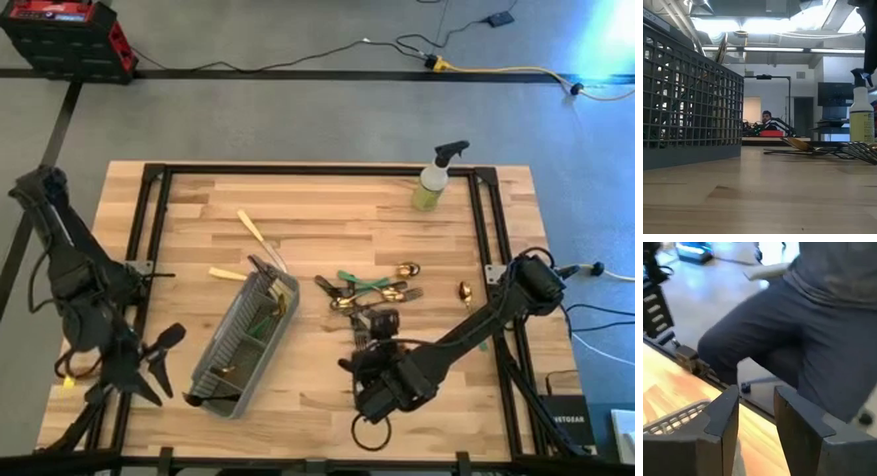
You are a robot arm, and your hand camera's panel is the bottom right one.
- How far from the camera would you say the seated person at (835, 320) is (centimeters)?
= 66.9
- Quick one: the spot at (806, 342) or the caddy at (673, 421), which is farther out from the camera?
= spot at (806, 342)
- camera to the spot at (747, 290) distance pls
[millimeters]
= 2291
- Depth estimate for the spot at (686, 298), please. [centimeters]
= 222.4
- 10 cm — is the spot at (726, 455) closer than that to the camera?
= Yes.
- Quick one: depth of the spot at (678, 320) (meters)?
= 1.918
